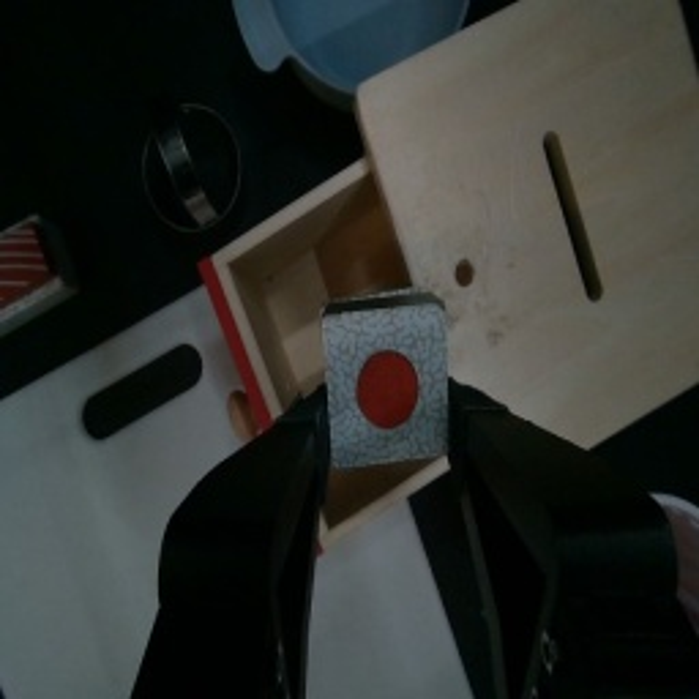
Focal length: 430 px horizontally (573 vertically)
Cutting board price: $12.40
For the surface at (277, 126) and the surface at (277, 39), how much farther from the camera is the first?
0.053 metres.
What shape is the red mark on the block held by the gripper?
A round oval
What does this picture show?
It shows a dark gripper holding a small block above a partly covered wooden box, with boards and other items around it.
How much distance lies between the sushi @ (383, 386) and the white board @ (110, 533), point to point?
0.243 metres.
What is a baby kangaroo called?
A joey
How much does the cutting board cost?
$12.40
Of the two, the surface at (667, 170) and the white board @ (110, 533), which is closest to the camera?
The surface at (667, 170).
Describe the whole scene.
A black gripper holds a small pale block with a red spot above an open wooden box. A light wooden board with a slot partly covers the box, and a white board with a handle slot lies beside it. A blue container, a metal ring and a red-and-white striped item are also on the dark surface.
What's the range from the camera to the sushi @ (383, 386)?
0.130 metres.
